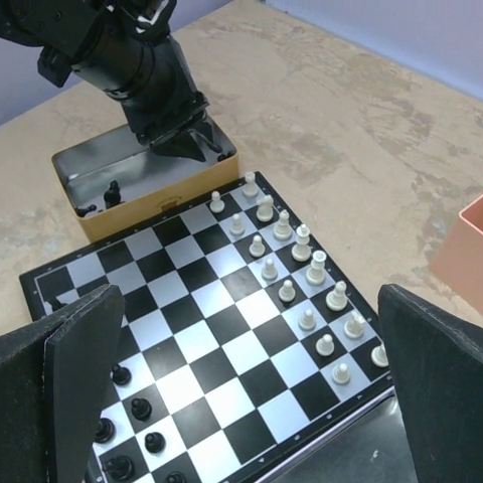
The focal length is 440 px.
Operator: how far is the black pawn seen at column 155, row 440 in front of gripper along the direction its pointing
Give it in cm. Digits only.
Robot: 1.3
Operator: Gripper needs to go left or right to reach the black pawn seen at column 155, row 440?
Robot: left
Operator: Give the along-axis distance from the fingertip plane to the board seen at column 222, row 361. Give it in cm. Digits only.
Robot: 8.1
Operator: Find the left/right offset of the board seen at column 222, row 361 relative to the tips of the gripper. Give it in cm. Digits only. Use signs: + is right.
Robot: -2.5
